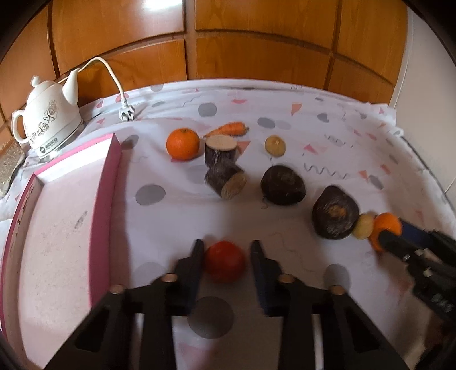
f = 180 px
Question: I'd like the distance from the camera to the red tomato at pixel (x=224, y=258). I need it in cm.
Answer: 10

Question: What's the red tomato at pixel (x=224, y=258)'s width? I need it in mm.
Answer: 26

